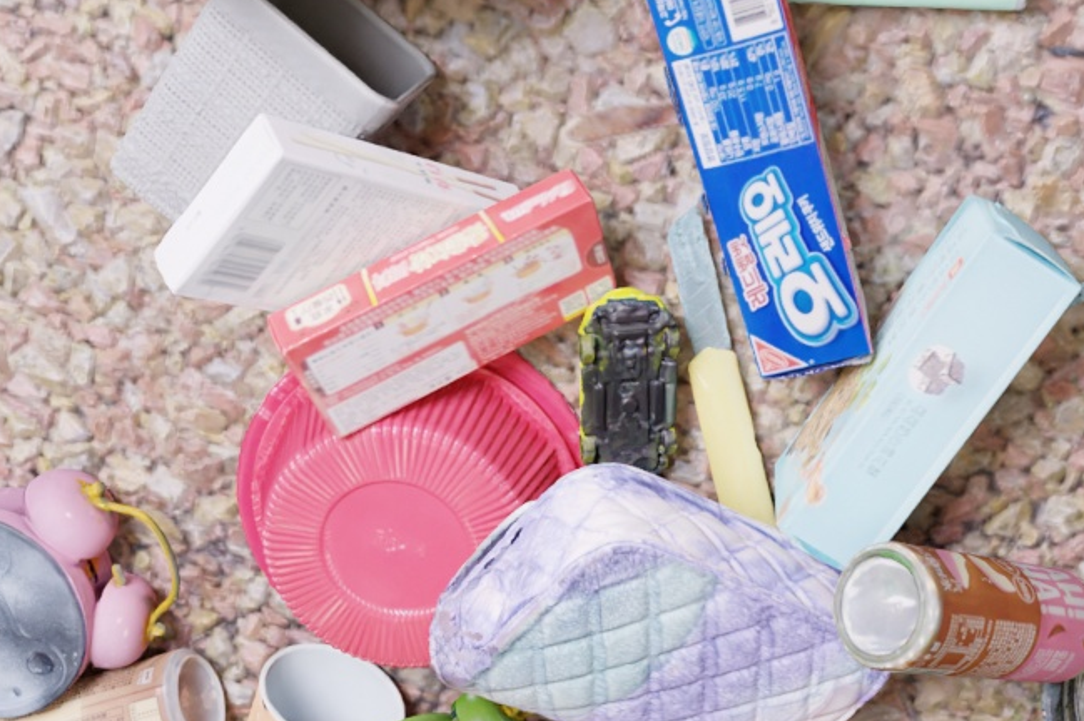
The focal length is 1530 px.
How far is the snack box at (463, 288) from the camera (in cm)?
70.0
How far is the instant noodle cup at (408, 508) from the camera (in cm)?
76.7
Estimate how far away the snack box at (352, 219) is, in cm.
67.8
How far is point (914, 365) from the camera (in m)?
0.689
